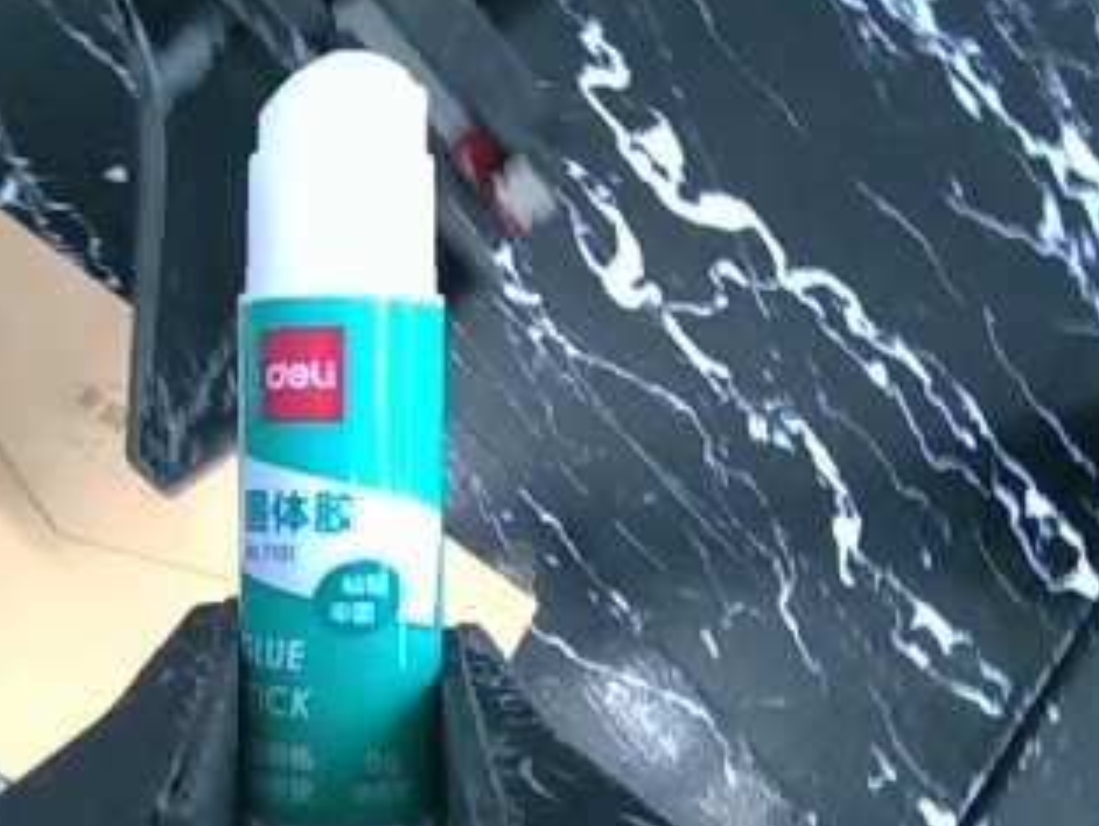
the white cap located at [344, 162] grasp width:
0.7 in
lens-to-teal-and-white glue stick located at [344, 358] distance:
4.8 in
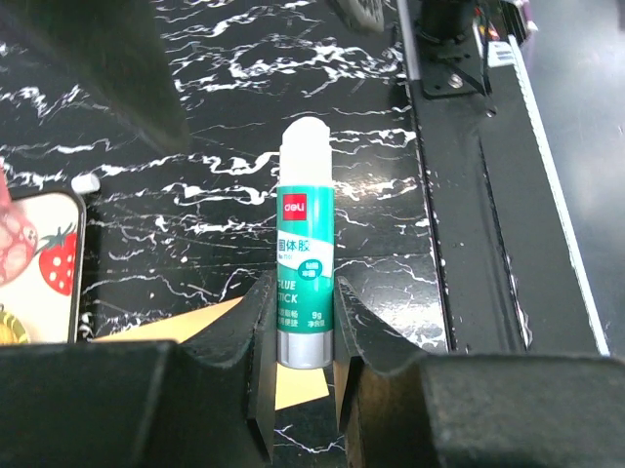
the teal-and-white glue stick located at [307, 187] grasp width:
0.7 in
lens-to-white cap located at [305, 150] distance:
4.8 in
